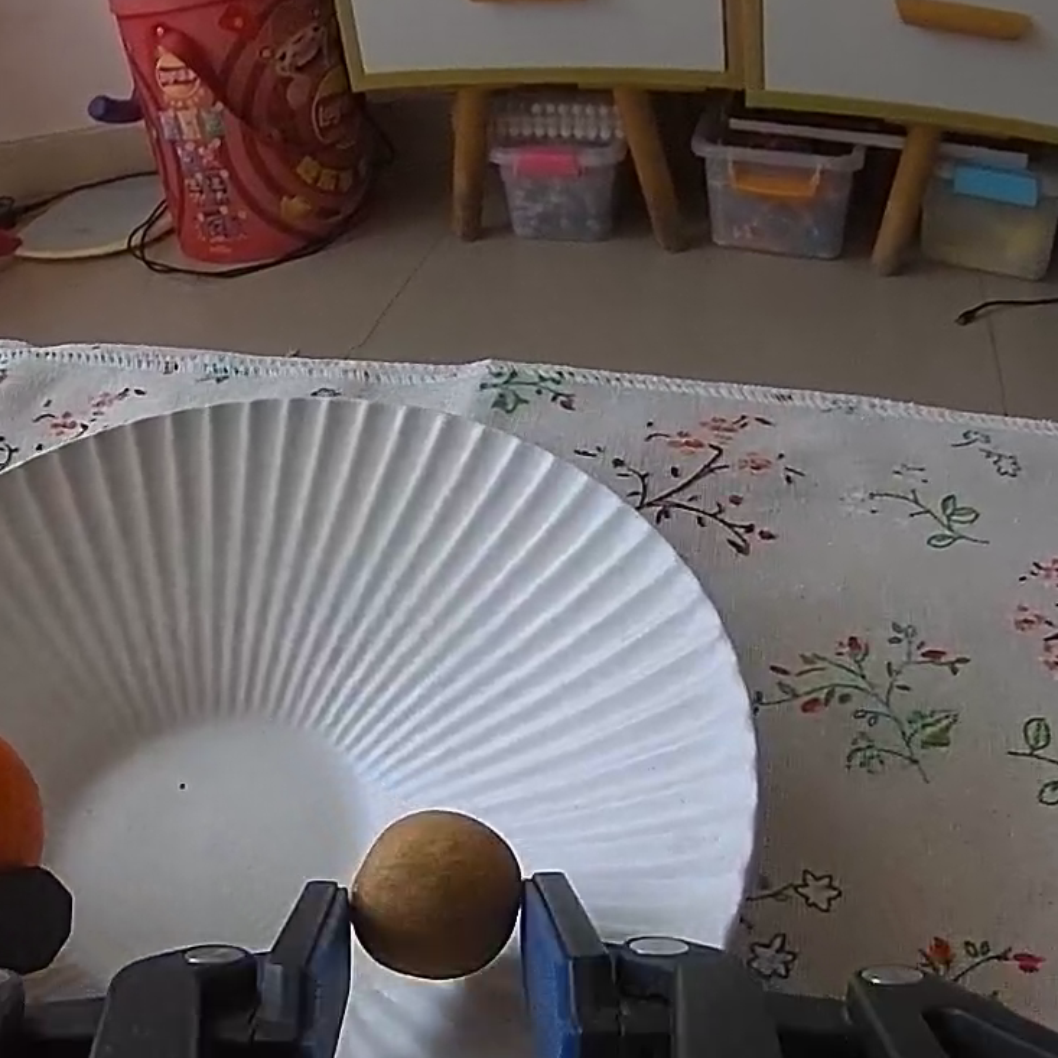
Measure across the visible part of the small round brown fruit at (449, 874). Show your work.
Actual span: about 2.3 cm
Edges: (400, 973), (476, 820)
Span in the image = sqrt((476 - 400)^2 + (973 - 820)^2) = 171 px
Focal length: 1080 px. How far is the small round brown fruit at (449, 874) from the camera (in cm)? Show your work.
Distance = focal length * actual span / span in the image = 1080 * 2.3 / 171 = 14.5 cm
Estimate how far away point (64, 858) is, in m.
0.218
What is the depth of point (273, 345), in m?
1.036
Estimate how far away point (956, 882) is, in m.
0.195
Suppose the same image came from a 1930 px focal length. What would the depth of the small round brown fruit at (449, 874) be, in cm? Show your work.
Distance = focal length * actual span / span in the image = 1930 * 2.3 / 171 = 26.0 cm
